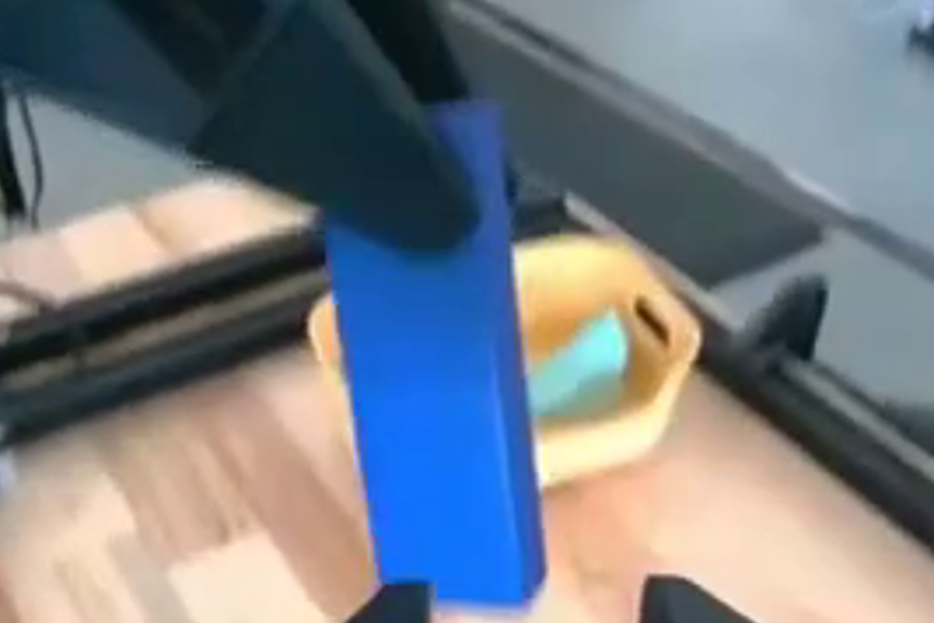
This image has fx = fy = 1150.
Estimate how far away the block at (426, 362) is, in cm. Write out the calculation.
Real size ~ 2.9 cm
Edges: (342, 372), (523, 352)
Size in the image = sqrt((523 - 342)**2 + (372 - 352)**2) = 182 px
Depth = focal length * real size / size in the image = 1150 * 2.9 / 182 = 18.3 cm
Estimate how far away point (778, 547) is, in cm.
47.2
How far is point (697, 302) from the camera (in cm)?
56.2
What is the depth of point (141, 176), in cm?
249.3
